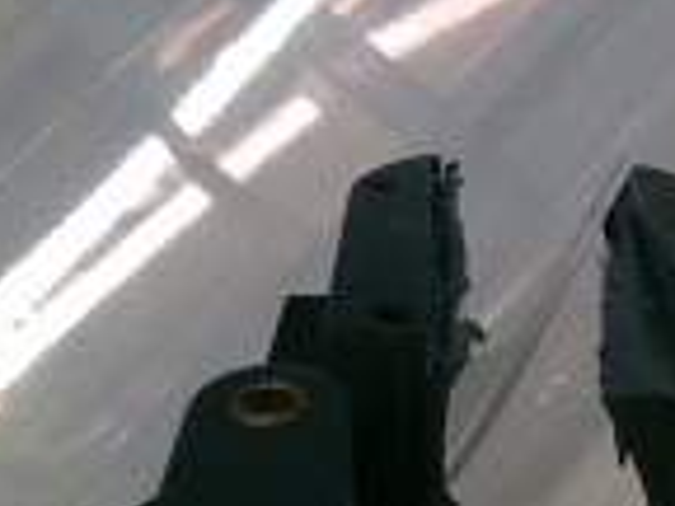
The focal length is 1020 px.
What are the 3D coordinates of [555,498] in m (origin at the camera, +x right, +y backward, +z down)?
(0.061, -0.283, 0.069)

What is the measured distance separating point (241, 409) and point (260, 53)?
10.09 inches

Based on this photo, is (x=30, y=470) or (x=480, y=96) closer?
(x=30, y=470)

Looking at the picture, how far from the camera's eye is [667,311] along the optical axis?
8.9cm

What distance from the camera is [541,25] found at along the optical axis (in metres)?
0.315

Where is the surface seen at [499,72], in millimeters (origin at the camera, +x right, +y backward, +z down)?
(51, -312, -56)

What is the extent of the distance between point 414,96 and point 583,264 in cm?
7.3

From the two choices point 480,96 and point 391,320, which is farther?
point 480,96

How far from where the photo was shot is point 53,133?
1.040 ft

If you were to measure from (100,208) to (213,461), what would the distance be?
249mm

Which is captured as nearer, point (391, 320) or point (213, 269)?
point (391, 320)

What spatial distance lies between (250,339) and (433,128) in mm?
83

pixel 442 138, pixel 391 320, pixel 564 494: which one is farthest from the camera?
pixel 442 138

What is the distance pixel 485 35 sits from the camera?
0.316 metres

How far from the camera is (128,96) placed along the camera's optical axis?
319 millimetres

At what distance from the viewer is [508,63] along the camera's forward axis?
0.312 meters

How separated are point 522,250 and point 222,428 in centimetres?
23.1

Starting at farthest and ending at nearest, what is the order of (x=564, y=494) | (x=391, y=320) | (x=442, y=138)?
(x=442, y=138)
(x=564, y=494)
(x=391, y=320)

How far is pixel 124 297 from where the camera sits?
29.9 cm

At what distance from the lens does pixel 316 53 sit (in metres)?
0.318

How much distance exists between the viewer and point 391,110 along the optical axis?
31.1cm

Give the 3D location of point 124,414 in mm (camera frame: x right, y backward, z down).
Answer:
(-57, -289, 44)

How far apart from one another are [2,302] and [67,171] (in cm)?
4.3
